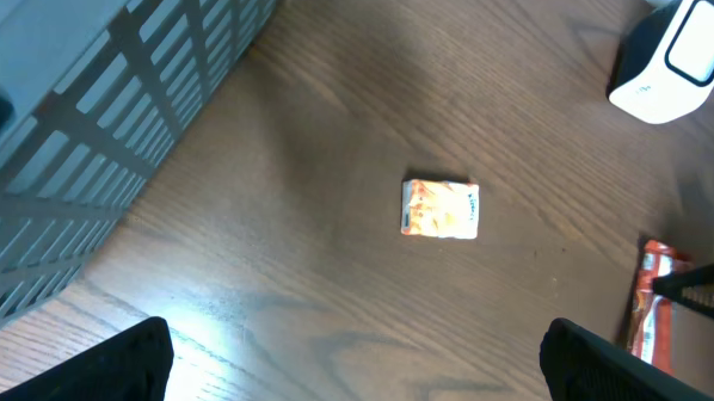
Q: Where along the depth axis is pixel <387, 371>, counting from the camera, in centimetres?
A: 37.3 centimetres.
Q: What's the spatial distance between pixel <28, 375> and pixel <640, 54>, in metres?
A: 0.681 metres.
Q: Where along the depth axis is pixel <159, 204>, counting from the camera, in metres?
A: 0.334 metres.
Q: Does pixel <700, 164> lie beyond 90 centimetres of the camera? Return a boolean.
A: False
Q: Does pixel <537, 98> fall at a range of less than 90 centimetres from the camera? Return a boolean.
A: True
